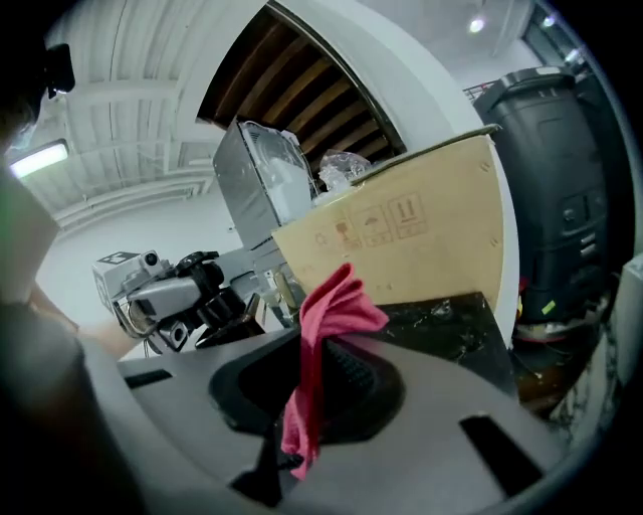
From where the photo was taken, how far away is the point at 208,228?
2153 mm

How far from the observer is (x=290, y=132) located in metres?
1.074

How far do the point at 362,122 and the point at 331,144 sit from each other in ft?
1.523

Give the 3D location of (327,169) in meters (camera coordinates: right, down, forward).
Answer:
(0.041, -0.268, 0.432)

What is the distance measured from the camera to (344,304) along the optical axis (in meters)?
0.105

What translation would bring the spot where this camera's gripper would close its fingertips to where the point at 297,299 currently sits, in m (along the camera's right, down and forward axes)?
(-0.048, 0.097, 0.407)

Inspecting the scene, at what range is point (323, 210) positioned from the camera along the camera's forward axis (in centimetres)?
29.8

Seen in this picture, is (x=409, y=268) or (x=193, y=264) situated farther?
(x=409, y=268)

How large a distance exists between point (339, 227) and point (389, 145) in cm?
199.7

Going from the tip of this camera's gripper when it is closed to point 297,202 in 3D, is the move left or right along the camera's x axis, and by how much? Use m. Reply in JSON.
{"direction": "left", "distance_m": 0.088}

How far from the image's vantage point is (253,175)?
2.581 ft

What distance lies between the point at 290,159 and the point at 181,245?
201.5 cm

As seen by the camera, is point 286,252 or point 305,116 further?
point 305,116

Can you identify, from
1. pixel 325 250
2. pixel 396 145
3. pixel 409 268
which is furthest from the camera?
pixel 396 145

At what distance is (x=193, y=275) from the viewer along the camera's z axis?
115 mm

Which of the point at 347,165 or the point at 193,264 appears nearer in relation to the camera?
the point at 193,264

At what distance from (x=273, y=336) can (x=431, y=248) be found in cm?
27.0

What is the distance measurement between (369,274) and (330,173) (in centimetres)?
31.9

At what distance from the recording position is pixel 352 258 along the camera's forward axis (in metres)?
0.316

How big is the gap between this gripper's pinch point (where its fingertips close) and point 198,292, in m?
0.097

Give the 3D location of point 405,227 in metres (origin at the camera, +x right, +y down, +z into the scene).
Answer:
(0.153, -0.047, 0.229)

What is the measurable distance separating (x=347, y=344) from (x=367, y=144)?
2.216 metres

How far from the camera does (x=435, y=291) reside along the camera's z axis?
0.808 ft

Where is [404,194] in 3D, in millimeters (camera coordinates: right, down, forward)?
(141, -95, 206)

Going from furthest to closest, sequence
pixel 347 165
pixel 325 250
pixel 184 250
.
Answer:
pixel 184 250 > pixel 347 165 > pixel 325 250

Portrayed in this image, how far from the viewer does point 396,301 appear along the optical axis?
0.307 m

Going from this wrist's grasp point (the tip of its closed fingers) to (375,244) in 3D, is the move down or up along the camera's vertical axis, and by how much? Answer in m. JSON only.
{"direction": "up", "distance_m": 0.074}
